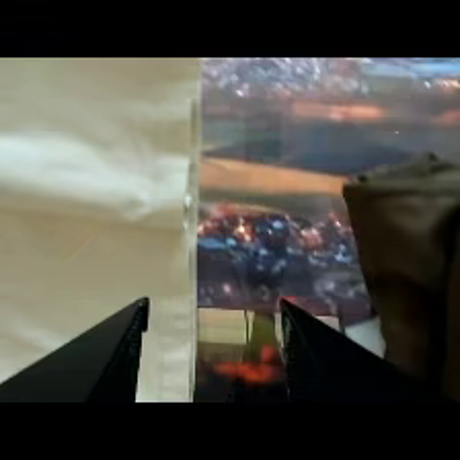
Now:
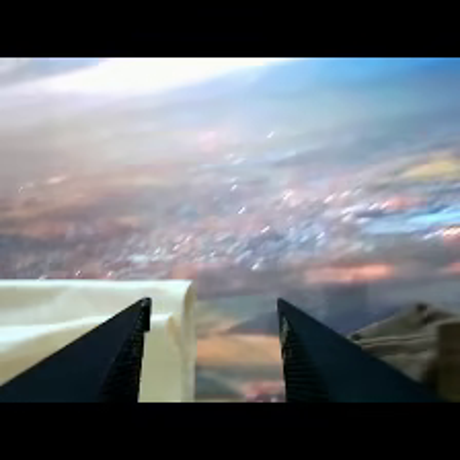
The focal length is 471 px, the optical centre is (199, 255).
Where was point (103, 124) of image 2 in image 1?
out of view
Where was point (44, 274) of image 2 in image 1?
out of view
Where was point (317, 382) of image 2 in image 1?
on the gripper
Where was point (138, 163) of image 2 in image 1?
out of view
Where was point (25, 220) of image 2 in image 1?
out of view
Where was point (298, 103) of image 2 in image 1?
out of view
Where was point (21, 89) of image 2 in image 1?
out of view
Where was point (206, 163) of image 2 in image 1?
out of view
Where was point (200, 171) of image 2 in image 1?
out of view
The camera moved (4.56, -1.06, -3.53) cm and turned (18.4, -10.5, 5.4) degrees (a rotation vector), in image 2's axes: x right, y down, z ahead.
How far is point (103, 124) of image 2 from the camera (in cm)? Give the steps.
Match in image 1: out of view, so can't triangulate
Estimated depth: about 39.4 cm
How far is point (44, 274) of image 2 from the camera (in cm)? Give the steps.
Match in image 1: out of view, so can't triangulate
Estimated depth: about 40.1 cm
